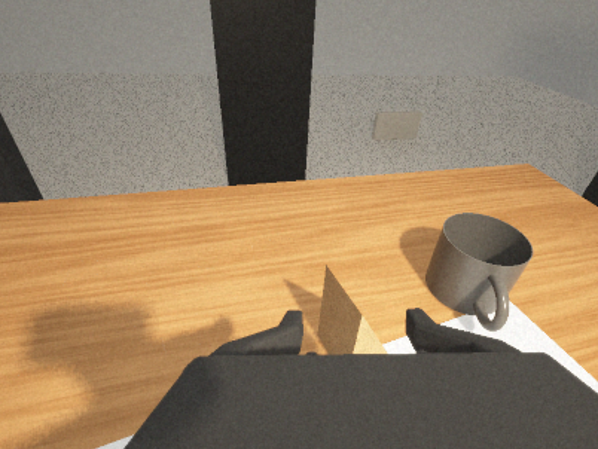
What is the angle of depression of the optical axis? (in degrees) 37 deg.
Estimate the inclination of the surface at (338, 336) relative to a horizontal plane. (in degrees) 90 deg.
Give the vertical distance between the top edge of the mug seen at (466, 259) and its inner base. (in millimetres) 67 millimeters.
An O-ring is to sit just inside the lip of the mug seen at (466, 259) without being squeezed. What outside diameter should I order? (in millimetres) 81 millimeters.
